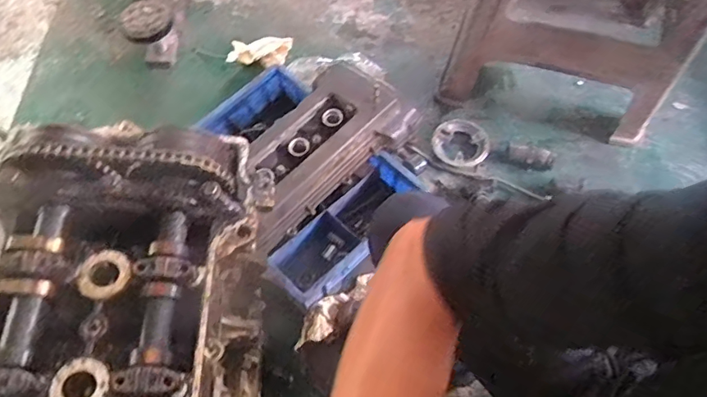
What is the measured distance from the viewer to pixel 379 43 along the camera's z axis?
1.212 m

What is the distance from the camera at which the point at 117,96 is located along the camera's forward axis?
1.333 m

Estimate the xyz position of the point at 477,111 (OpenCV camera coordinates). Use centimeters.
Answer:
(26.1, -18.2, 104.8)

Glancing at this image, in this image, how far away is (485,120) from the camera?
1045 mm

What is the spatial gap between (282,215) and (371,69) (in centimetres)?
41.5

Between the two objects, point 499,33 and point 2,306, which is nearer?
point 2,306

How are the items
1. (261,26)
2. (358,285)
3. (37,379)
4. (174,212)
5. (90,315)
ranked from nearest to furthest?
(37,379) < (90,315) < (174,212) < (358,285) < (261,26)

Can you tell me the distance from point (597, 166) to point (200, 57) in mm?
1002

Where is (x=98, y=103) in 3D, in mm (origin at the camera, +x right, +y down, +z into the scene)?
(-674, -250, 1317)

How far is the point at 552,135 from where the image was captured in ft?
3.502

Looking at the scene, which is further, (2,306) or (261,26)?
(261,26)

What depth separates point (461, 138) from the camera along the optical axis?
1043mm

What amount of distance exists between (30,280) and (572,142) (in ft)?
3.292

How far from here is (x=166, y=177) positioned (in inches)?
16.63

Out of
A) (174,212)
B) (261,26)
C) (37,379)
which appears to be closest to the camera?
(37,379)

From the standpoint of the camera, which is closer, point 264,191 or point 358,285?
point 264,191

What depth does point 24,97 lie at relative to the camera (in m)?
1.206

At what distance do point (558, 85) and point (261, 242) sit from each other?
0.796 metres

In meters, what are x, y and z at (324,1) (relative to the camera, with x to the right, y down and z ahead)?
(-0.077, -0.523, 1.322)

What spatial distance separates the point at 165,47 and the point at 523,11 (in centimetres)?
88.3

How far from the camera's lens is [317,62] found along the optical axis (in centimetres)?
107.6

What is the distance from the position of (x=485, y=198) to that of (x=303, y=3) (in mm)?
673

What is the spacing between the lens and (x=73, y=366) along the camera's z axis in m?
0.374
